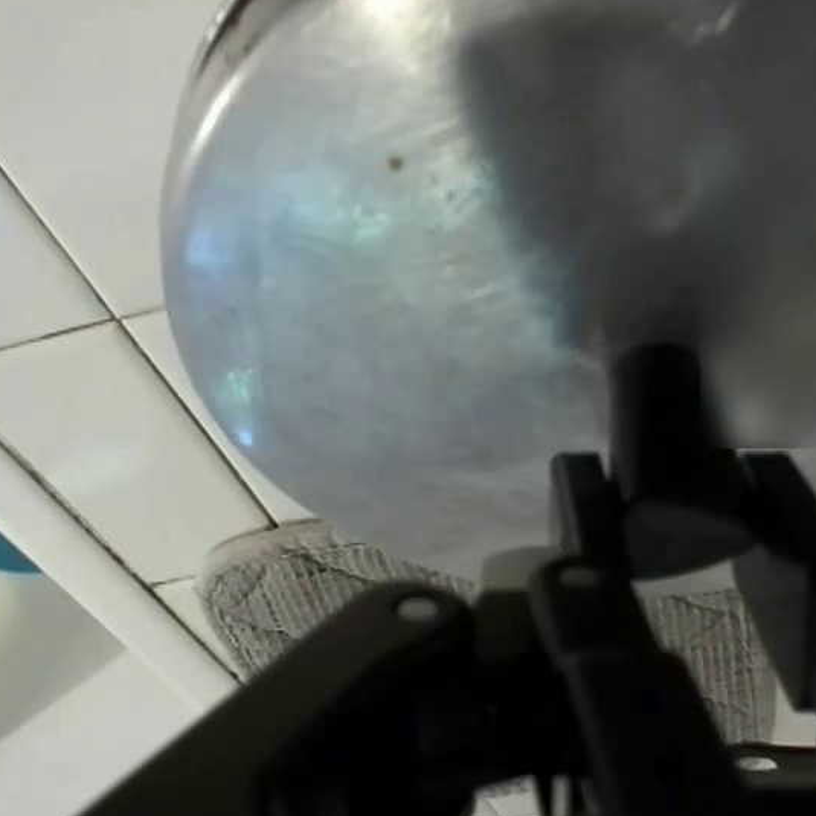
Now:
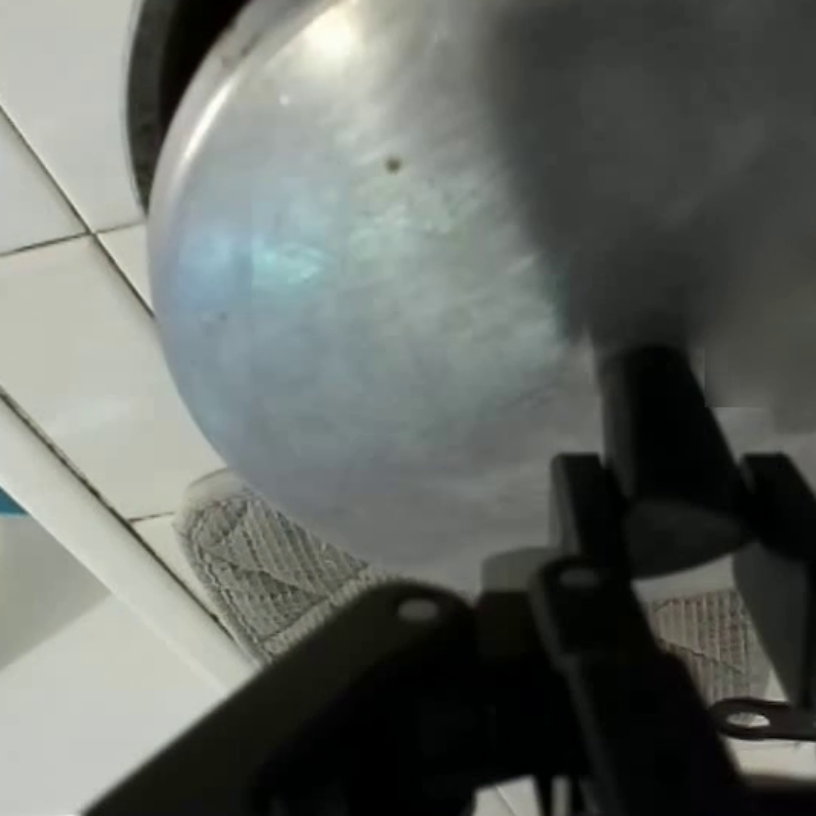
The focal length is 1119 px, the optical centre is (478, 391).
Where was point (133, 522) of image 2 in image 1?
[154, 586]
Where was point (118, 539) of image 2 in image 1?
[137, 599]
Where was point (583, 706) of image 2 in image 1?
on the gripper
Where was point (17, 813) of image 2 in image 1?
out of view
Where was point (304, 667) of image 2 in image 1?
on the gripper
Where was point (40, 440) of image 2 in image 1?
[65, 511]
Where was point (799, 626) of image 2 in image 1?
on the gripper
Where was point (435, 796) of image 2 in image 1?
on the gripper
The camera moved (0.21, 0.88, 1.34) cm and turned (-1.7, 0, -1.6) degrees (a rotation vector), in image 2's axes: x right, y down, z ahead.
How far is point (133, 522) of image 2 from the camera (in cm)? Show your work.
In image 1: (154, 586)
Lens distortion: small
With the camera's turn undone = (154, 586) rotated by (1.7, 0, 1.6) degrees = (151, 543)
Disparity in y = 543 - 522 = 21 px
Pixels from centre = 543 - 391 = 152 px
Depth = (focal length · move down - pixels from centre · move ahead) / disparity = (1119 · 0.88 - 152 · 1.34) / 21 = (984.72 - 203.68) / 21 = 781.04 / 21 = 37.2 cm
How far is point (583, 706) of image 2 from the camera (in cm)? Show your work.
In image 1: it moves with the camera, so can't triangulate
Depth by eye ≈ 9.7 cm
